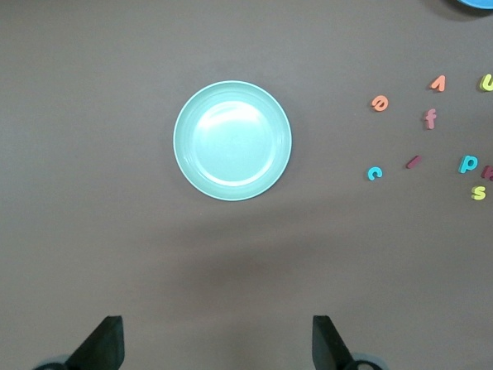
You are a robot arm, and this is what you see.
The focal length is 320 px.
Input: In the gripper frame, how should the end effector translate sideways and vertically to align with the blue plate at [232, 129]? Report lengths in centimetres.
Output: left by 0.3cm, up by 15.1cm
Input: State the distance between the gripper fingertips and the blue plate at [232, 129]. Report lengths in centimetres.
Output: 43.0cm
